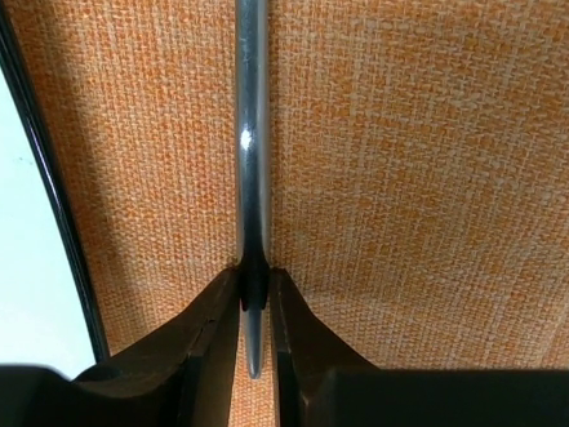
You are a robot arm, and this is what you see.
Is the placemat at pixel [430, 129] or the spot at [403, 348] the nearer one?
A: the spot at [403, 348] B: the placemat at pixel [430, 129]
B
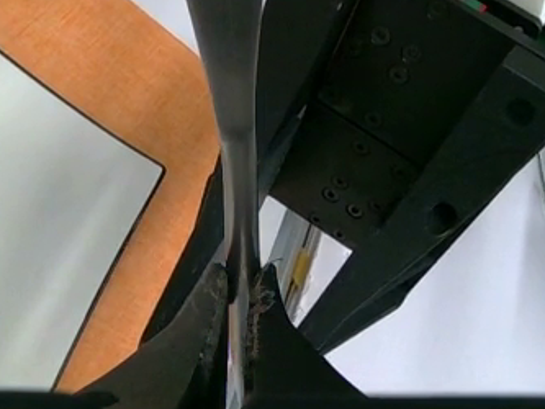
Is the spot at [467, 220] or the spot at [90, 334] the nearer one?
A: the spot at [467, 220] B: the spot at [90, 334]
A
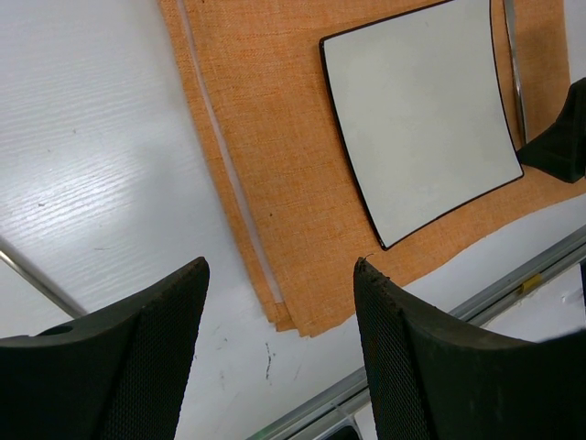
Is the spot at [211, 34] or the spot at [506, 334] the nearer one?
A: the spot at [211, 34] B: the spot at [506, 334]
A
